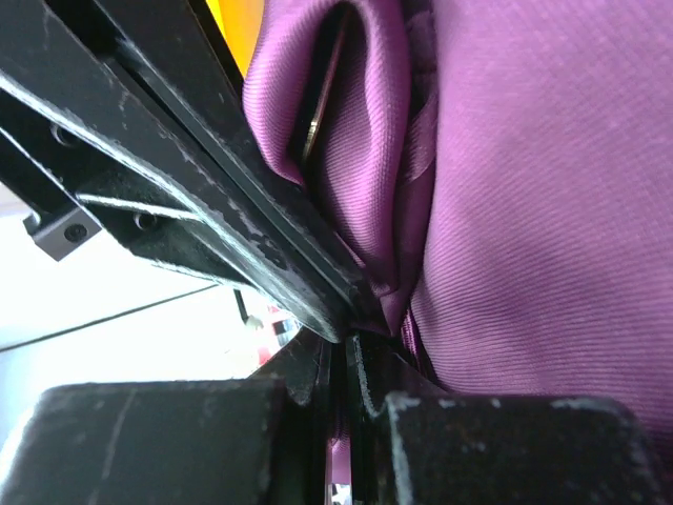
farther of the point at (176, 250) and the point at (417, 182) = The point at (176, 250)
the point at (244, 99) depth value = 0.08 m
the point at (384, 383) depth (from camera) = 0.08 m
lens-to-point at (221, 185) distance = 0.08 m
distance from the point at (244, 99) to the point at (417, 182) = 0.04 m
